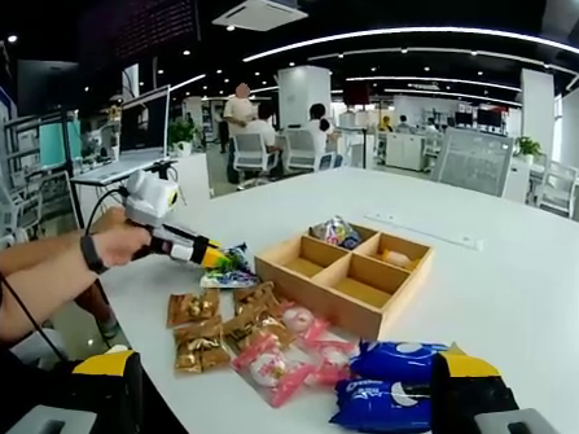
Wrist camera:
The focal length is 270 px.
Query: Find the depth of the four-compartment wooden box seen at (x=346, y=274).
Result: 15.6 inches
Query: Please compute the straight-line distance between the four-compartment wooden box seen at (x=346, y=274) and point (x=328, y=36).
Result: 184.9 inches
Query: Depth reading at point (x=211, y=412)?
Result: 7.7 inches
Query: distance point (x=407, y=200) and point (x=211, y=412)
Result: 30.6 inches
Query: how much further is point (x=459, y=30) than point (x=395, y=417) from the cam
Result: 96.3 inches
